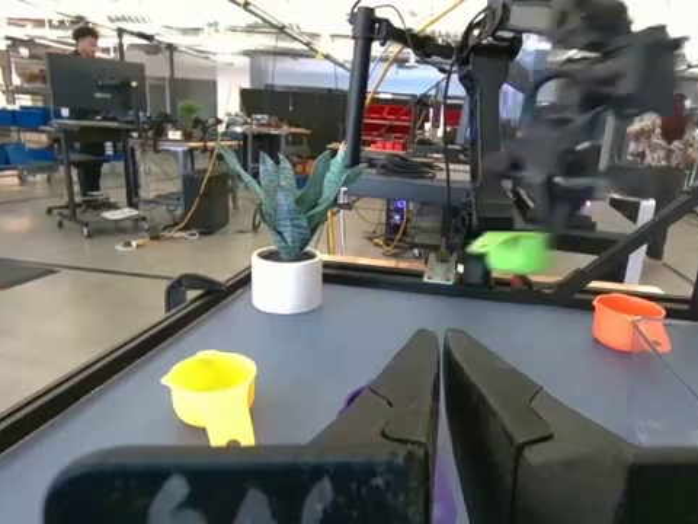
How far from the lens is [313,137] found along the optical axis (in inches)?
189.07

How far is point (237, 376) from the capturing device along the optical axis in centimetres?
43.1

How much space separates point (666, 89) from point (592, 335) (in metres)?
0.337

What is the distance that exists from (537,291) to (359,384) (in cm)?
39.1

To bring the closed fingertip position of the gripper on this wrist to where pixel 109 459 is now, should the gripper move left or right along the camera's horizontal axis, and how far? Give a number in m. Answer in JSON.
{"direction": "left", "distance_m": 0.039}

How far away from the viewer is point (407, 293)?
0.762 meters

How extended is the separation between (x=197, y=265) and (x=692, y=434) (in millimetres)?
3570

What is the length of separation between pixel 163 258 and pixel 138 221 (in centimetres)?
101.8

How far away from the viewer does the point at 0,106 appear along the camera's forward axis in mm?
4519

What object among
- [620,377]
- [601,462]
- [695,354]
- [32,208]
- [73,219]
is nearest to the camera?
[601,462]

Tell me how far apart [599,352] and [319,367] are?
1.161 feet

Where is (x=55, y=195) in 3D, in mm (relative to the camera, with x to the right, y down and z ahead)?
(-3257, -741, 5611)

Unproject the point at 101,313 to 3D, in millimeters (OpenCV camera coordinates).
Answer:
(-1394, 293, 2812)

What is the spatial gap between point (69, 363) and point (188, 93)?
11.742 ft

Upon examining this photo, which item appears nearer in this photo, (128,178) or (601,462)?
(601,462)

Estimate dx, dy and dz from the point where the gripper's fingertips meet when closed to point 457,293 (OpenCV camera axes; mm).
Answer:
(155, 30, 643)

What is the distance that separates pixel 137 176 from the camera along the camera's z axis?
187.63 inches

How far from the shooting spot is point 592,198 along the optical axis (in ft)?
1.622

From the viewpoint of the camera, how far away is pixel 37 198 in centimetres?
556.2

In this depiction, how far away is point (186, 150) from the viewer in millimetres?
4718

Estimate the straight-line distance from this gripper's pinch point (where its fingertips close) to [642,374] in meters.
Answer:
0.427

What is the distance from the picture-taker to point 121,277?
3.392 m

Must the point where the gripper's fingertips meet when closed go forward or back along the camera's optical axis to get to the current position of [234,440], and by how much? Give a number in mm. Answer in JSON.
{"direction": "forward", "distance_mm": 273}

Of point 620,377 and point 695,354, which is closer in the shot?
point 695,354

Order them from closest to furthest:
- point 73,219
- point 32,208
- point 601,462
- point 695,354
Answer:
point 601,462 → point 695,354 → point 73,219 → point 32,208

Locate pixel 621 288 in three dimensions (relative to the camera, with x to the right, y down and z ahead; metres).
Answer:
(0.465, 0.046, 0.756)
